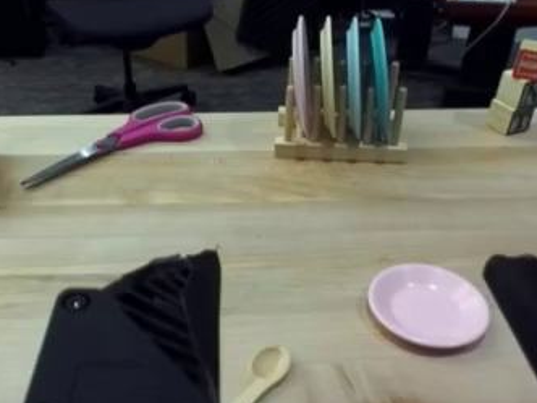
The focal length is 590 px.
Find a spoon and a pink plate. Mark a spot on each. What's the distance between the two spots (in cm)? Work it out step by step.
Spoon: pixel (270, 361), depth ≈ 37.5 cm
Pink plate: pixel (429, 305), depth ≈ 40.7 cm
Difference across the image ≈ 11.7 cm
Depth difference = 40.7 - 37.5 = 3.2 cm
Total distance = √(difference across the image² + depth difference²) = √(11.7² + 3.2²) = 12.1 cm
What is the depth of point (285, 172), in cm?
55.6
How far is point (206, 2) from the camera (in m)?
2.03
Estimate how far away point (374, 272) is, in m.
0.44
